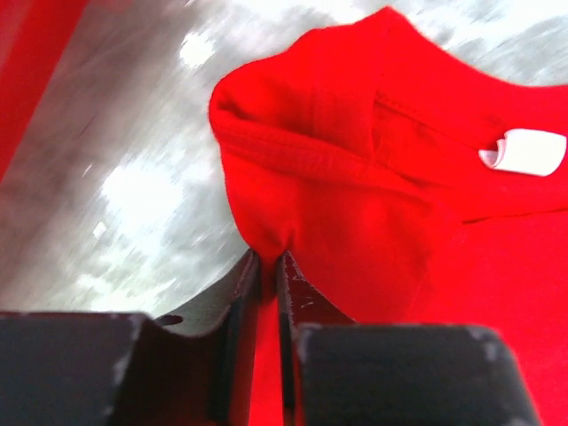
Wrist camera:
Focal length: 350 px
Q: Straight-line distance, the point at (49,117) to the point at (550,54) in centimetres? Round it.
A: 19
Q: Taking depth into account, what's the distance between the point at (206,65) and the point at (50,103) in centimetres? Round it.
A: 6
Q: Which sits closer to the camera, the point at (50,103) or the point at (322,304), in this frame?
A: point at (322,304)
Q: Please report the distance between the lens and the point at (367,102). Give it in centimetres. Round it.
A: 12
